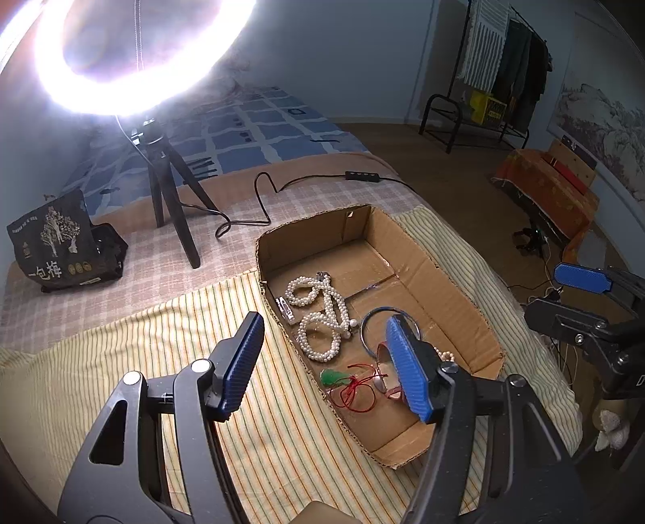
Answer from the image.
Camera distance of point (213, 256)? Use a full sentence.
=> The z-distance from the camera to point (213, 256) is 327 millimetres.
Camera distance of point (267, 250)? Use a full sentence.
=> The z-distance from the camera to point (267, 250) is 282 millimetres.
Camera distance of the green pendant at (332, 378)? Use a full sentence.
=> The z-distance from the camera to the green pendant at (332, 378) is 224 millimetres.
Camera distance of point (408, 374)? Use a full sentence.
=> The z-distance from the camera to point (408, 374) is 81 millimetres.
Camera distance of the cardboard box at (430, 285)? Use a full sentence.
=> The z-distance from the camera to the cardboard box at (430, 285) is 274 millimetres.
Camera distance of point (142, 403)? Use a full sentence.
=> The z-distance from the camera to point (142, 403) is 52 millimetres.
